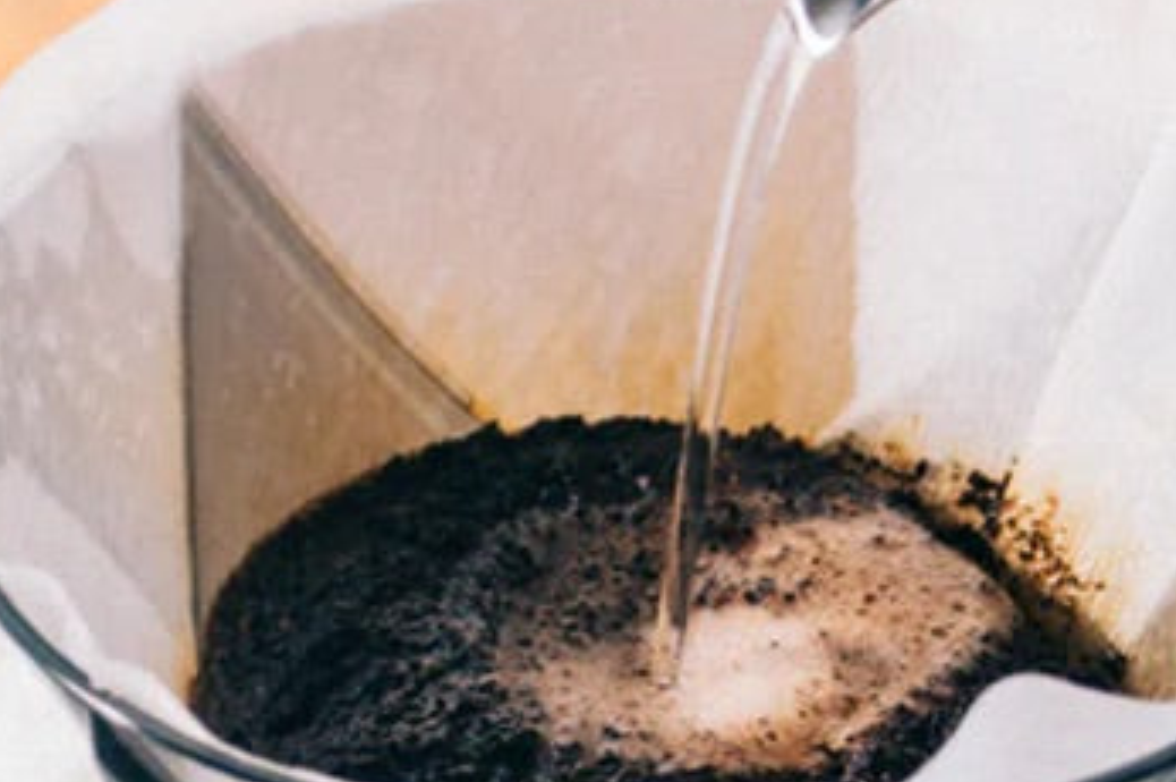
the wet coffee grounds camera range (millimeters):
525
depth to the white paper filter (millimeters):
540
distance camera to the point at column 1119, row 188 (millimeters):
529
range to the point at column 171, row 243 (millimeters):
522
